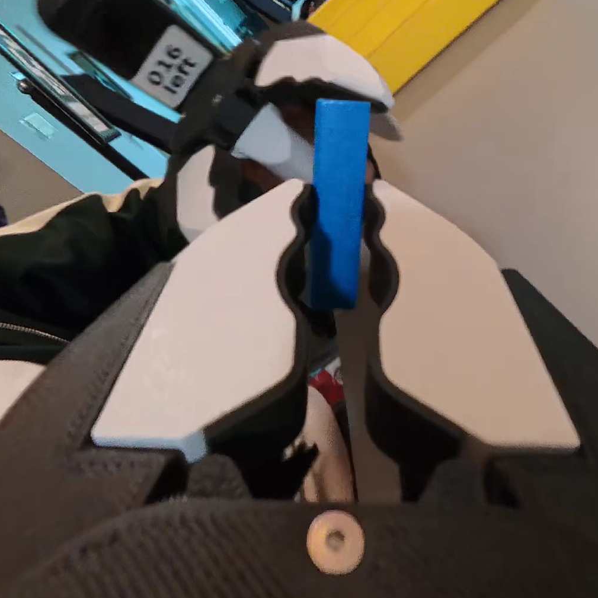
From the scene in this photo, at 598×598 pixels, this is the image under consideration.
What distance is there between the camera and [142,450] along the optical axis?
70mm

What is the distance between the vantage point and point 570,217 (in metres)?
0.214

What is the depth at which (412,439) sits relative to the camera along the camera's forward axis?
7.5 centimetres

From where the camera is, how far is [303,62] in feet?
0.581

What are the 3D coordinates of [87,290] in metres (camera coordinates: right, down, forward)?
(-0.191, -0.017, 0.459)

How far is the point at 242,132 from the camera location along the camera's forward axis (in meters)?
0.231

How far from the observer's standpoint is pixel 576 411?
7.0 centimetres

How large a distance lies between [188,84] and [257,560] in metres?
0.256

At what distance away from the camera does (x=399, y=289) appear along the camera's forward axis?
0.296 feet

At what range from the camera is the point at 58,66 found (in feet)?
14.942

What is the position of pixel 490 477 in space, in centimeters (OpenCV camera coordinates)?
(2.6, 2.2, 6.7)

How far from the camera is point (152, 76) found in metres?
0.242

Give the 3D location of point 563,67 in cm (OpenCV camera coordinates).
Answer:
(17.8, -15.7, 28.4)
